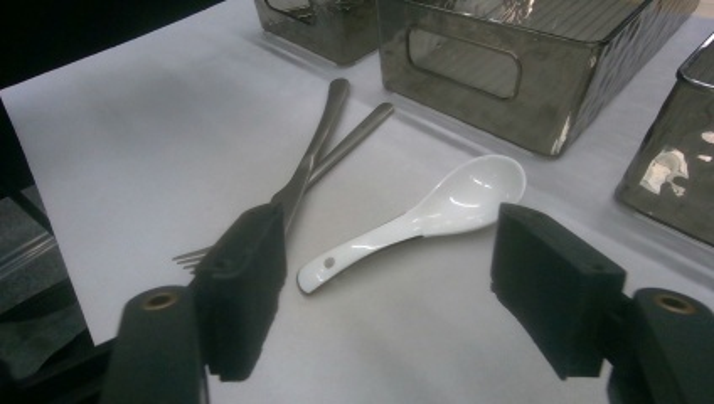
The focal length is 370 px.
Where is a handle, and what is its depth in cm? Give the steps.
Position in the image: (398, 231)
Edge pixels: (299, 282), (410, 223)
Size in pixels = sqrt((410 - 299)^2 + (282 - 223)^2) = 126 px
Real size ≈ 6.9 cm
Depth = focal length * real size / size in pixels = 370 * 6.9 / 126 = 20.3 cm
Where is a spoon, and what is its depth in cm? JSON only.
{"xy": [457, 209], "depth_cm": 21.2}
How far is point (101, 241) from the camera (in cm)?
23.7
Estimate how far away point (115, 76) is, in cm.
38.5
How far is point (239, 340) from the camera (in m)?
0.070
